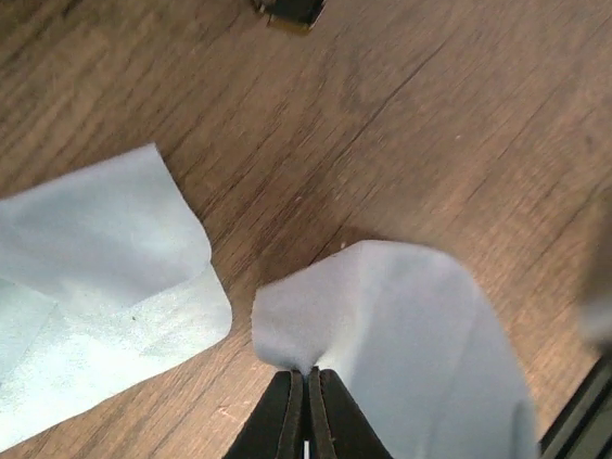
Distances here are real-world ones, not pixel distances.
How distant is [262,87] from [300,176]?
0.121 feet

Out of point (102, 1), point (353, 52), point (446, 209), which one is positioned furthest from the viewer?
point (446, 209)

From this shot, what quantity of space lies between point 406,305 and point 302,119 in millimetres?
91

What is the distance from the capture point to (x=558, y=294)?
0.226 meters

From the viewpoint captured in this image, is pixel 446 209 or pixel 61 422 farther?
pixel 446 209

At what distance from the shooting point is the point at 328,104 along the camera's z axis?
0.563 feet

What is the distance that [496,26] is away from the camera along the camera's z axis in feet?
0.634

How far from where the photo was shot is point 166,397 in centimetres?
16.4

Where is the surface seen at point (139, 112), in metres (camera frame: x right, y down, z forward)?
(-0.058, -0.041, 0.149)

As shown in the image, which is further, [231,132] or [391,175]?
[391,175]

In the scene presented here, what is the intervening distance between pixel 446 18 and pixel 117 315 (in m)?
0.181

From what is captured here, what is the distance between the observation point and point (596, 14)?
21.1 centimetres

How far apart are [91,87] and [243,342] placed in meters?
0.109

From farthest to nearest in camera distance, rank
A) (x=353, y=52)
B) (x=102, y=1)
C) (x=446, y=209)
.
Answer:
(x=446, y=209), (x=353, y=52), (x=102, y=1)

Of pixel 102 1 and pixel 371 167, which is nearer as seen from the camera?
pixel 102 1

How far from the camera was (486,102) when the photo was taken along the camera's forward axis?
0.644 feet

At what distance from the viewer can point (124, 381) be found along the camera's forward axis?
0.157 m

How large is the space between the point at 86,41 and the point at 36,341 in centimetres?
10.3

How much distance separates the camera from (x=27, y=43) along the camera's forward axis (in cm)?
13.6

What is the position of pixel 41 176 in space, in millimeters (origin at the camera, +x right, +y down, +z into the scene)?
(-89, -18, 142)

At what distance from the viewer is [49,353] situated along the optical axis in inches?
5.78

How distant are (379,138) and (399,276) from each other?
0.197ft

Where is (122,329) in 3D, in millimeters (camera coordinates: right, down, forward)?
(-68, 37, 155)
